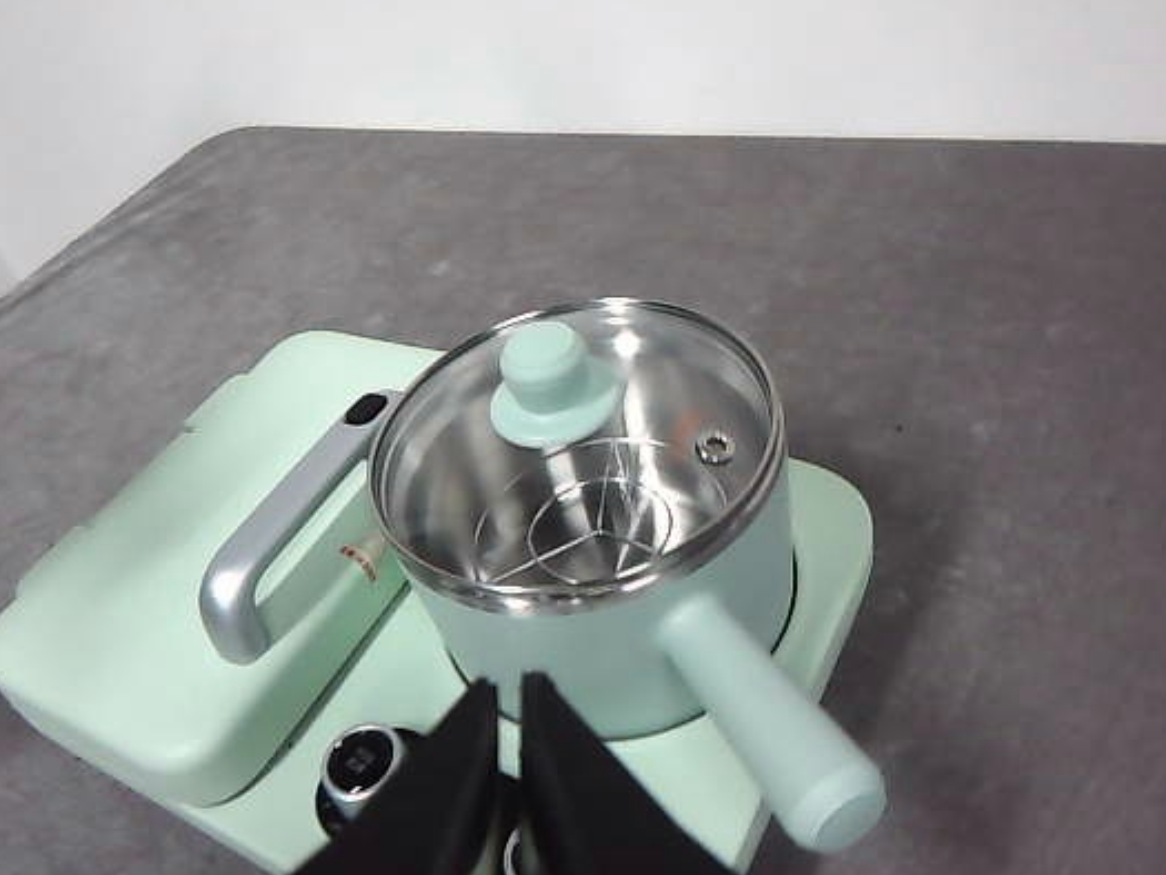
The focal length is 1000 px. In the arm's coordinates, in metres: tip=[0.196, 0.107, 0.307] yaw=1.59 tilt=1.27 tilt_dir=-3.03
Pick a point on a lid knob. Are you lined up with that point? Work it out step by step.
Lid knob: pixel (558, 394)
Going straight down, the gripper lands: below the image
Gap right in the image: about -0.012 m
Gap up in the image: about 0.214 m
Image right, in the arm's axes = (cos(yaw), sin(yaw)) = (cos(1.59), sin(1.59)) = (-0.019, 1.000)
Image up, in the arm's axes = (-sin(yaw), cos(yaw)) = (-1.000, -0.019)
Move = gap right * image right + gap up * image up = -0.012 * (-0.019, 1.000) + 0.214 * (-1.000, -0.019) = (-0.214, -0.016) m
Goal = tip + move = (0.196, 0.107) + (-0.214, -0.016) = (-0.018, 0.091) m
Distance to move = sqrt((-0.214)^2 + (-0.016)^2) = 0.215 m
Lined up (within 0.02 m)? 0.215 >= 0.02, so no
